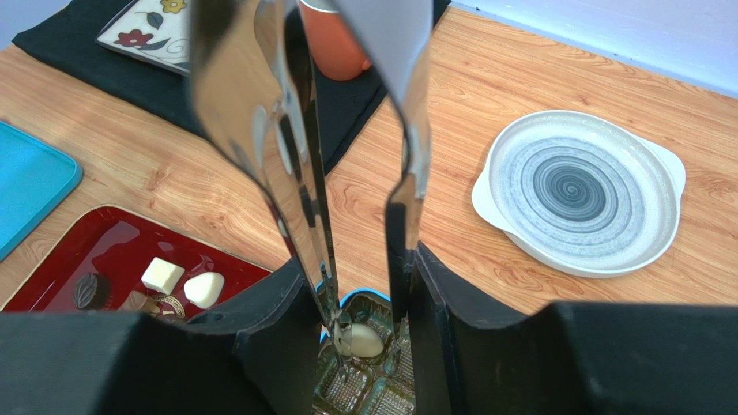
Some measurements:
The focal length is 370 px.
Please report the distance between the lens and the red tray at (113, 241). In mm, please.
363 mm.

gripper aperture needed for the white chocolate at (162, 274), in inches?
1.1 in.

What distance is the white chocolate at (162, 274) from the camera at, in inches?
13.1 in.

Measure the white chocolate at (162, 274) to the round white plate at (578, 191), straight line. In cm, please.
41.1 cm.

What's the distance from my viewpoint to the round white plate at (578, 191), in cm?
37.9 cm.

